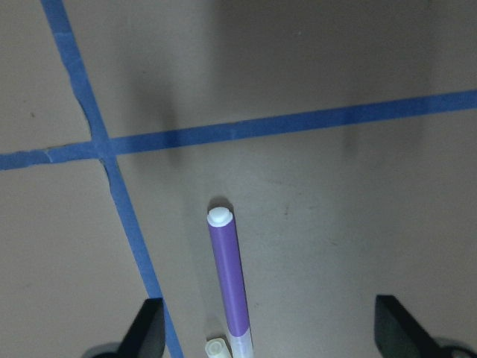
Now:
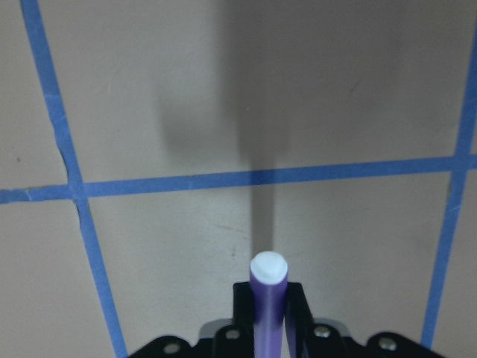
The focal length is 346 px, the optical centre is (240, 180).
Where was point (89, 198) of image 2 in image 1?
[118, 156]
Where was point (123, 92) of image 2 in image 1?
[147, 20]
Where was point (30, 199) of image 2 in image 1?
[51, 161]
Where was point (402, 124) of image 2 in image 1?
out of view
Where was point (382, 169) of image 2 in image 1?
[470, 100]
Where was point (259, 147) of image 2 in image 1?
[316, 81]
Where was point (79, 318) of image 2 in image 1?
[118, 289]
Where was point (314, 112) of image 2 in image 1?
[386, 30]
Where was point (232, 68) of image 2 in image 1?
out of view
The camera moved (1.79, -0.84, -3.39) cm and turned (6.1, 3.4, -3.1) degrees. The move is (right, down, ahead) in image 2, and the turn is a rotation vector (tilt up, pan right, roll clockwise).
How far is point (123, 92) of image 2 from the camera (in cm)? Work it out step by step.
Match in image 1: (147, 20)
Lens distortion: small
Without the rotation = (147, 20) rotated by (-6.1, -3.4, 3.1) degrees = (137, 55)
Disparity in y = 55 - 92 = -37 px
Pixels from centre = 55 - 180 = -125 px
Depth = (focal length * move down - pixels from centre * move ahead) / disparity = (346 * (-0.84) - (-125) * (-3.39)) / (-37) = (-290.64 - 423.75) / (-37) = -714.39 / (-37) = 19.3 cm
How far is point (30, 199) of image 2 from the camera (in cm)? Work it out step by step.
Match in image 1: (51, 161)
Lens distortion: small
Without the rotation = (51, 161) rotated by (-6.1, -3.4, 3.1) degrees = (24, 187)
Disparity in y = 187 - 199 = -12 px
Pixels from centre = 187 - 180 = 7 px
Depth = (focal length * move down - pixels from centre * move ahead) / disparity = (346 * (-0.84) - 7 * (-3.39)) / (-12) = (-290.64 - (-23.73)) / (-12) = -266.91 / (-12) = 22.2 cm
